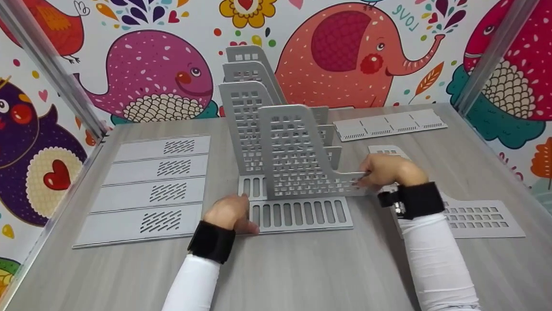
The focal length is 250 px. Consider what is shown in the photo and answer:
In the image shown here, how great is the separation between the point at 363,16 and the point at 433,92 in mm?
372

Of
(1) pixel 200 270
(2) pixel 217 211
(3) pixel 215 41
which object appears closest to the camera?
(1) pixel 200 270

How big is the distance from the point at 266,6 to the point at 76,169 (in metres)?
0.716

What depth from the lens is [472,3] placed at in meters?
0.624

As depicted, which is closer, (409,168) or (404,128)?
(409,168)

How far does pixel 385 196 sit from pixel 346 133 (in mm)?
286

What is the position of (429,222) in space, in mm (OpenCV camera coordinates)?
(253, 111, 416)

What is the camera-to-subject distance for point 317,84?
0.765 meters

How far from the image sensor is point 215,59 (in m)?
0.684

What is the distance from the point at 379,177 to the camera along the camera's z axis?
0.484m

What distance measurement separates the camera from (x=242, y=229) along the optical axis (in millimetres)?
509

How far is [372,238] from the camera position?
528 millimetres

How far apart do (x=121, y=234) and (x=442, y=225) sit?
2.077ft

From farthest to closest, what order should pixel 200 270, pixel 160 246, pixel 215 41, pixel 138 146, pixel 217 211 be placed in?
pixel 138 146 → pixel 215 41 → pixel 160 246 → pixel 217 211 → pixel 200 270

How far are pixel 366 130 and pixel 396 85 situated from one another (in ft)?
0.613

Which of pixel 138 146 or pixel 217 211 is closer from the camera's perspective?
pixel 217 211

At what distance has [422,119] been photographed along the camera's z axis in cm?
76.9

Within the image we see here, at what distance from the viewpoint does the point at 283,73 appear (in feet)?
2.399

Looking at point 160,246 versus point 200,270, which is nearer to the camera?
point 200,270

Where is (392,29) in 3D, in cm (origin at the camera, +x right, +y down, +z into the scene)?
(30.7, -33.1, 65.9)

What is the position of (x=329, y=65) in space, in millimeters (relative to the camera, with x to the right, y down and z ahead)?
(155, -258, 719)

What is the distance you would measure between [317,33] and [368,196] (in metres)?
0.436

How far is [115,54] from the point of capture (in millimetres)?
665
